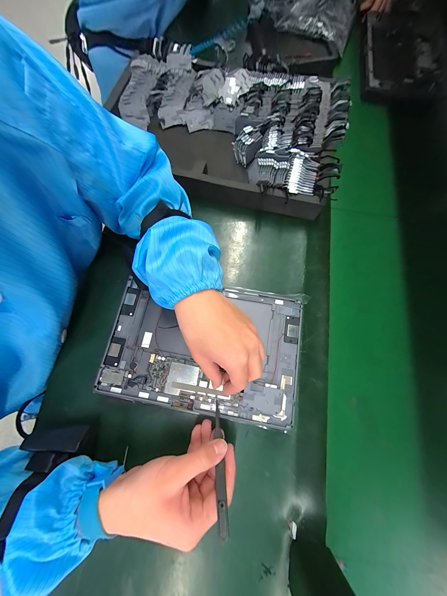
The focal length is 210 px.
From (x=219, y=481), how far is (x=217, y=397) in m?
0.080

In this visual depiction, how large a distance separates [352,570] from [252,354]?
0.951 feet

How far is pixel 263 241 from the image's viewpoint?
0.356m

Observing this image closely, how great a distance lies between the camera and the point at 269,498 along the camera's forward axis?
0.844ft

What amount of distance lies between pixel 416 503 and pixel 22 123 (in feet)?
1.996

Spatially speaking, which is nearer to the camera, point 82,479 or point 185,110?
point 82,479

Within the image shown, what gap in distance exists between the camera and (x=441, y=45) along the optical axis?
459mm

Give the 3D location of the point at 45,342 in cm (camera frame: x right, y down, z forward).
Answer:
(-23.0, 5.7, 26.8)

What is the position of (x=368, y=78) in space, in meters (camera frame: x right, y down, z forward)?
(0.306, -0.460, 0.436)

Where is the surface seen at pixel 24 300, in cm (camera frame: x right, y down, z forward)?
(-22.3, 0.3, 23.3)

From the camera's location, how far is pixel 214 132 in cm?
39.6

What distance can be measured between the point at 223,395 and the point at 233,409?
0.020 meters

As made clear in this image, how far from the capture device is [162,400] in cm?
26.5

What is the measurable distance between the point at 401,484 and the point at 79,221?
21.60 inches

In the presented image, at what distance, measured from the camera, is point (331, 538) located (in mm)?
240

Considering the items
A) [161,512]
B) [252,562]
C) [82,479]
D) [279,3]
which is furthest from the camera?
[279,3]

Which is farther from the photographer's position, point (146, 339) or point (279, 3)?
point (279, 3)

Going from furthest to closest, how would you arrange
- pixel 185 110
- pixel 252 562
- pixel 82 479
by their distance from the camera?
pixel 185 110 → pixel 252 562 → pixel 82 479

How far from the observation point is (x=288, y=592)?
22.9 cm

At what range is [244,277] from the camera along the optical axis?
13.25 inches

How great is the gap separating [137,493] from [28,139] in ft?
1.049

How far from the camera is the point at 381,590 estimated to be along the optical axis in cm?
24.2
